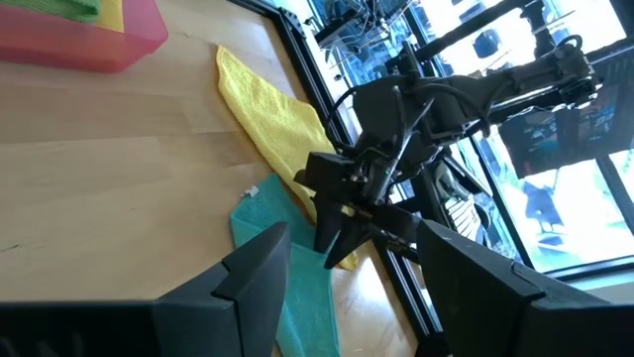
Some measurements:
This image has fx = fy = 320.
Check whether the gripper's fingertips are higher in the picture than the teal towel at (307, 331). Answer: yes
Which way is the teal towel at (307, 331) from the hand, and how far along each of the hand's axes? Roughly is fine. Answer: 1 inch left, 10 inches down, 8 inches forward
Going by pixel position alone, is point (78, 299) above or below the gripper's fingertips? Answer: below
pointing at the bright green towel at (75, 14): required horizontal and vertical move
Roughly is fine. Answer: 8 inches left, 4 inches up
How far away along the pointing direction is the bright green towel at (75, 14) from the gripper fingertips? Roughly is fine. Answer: 7 inches
